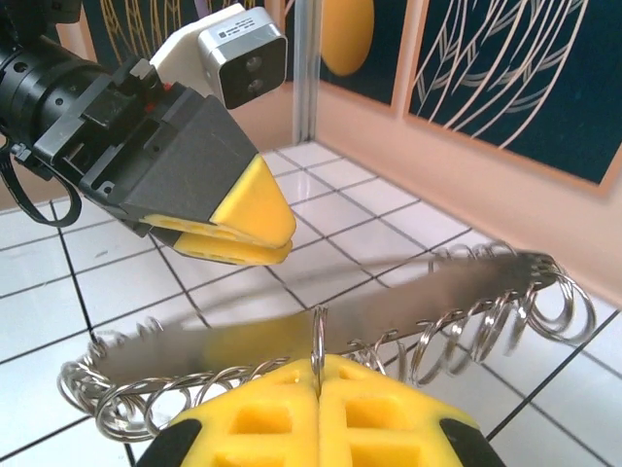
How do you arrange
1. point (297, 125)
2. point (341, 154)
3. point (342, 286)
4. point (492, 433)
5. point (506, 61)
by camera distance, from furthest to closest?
point (297, 125), point (341, 154), point (506, 61), point (342, 286), point (492, 433)

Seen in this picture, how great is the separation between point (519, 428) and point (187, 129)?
345 mm

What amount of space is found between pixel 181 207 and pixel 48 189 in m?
0.602

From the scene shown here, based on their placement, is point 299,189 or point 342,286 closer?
point 342,286

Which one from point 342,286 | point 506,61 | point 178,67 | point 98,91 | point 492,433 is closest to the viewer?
point 98,91

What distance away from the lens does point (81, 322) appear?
39.3 cm

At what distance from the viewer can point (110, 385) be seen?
0.130 m

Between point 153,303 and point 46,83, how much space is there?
0.968 ft

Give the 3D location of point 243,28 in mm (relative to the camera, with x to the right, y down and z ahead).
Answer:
(-35, -108, 197)

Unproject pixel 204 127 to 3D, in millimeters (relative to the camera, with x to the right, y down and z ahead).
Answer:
(-44, -45, 158)

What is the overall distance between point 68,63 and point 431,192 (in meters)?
0.576

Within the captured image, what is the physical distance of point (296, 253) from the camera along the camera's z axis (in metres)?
0.505

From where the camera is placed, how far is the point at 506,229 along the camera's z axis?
1.844ft

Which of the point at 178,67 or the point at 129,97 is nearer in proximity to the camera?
the point at 129,97

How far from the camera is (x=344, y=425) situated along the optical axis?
0.062 m

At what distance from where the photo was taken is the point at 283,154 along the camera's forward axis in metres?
0.775

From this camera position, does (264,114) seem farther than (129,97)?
Yes

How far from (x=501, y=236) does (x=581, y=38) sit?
10.26 inches

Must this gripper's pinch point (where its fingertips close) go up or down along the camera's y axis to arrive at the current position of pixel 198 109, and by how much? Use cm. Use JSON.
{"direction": "up", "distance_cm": 8.8}

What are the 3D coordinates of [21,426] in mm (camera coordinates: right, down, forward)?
(-230, 151, 304)

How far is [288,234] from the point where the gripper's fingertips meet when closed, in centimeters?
8.8

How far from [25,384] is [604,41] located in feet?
2.186

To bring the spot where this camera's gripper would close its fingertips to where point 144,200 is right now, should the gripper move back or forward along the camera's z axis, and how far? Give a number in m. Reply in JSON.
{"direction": "forward", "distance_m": 0.055}

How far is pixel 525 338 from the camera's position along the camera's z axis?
401 mm

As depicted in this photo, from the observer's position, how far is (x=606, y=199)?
45.1cm

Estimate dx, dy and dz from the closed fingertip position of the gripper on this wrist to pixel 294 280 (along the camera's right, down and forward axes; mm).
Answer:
(-21, 17, 368)

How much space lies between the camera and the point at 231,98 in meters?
0.220
